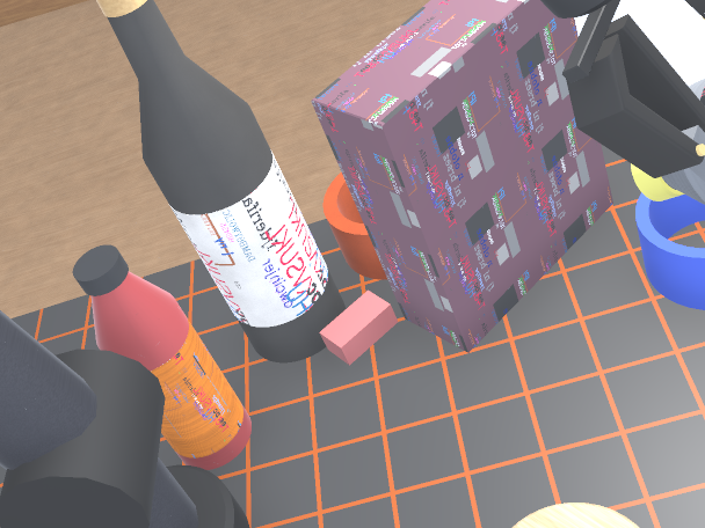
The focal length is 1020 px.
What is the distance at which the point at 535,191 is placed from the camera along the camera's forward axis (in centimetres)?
68.2

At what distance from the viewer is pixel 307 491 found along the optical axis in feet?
2.153

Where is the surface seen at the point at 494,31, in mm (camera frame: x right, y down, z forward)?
(83, -136, 600)

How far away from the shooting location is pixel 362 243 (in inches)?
29.53

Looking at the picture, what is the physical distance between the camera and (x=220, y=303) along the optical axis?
32.03 inches

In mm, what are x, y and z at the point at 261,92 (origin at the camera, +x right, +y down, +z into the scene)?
(-249, -472, 2789)

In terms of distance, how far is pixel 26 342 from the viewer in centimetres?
51.7

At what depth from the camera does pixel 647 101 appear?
39.8cm

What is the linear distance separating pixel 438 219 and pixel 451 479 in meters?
0.159

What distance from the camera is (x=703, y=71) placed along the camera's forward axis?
2.153 metres

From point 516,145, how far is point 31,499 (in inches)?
14.07

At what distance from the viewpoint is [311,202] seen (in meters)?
2.368

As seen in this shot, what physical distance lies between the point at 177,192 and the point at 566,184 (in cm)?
26.4
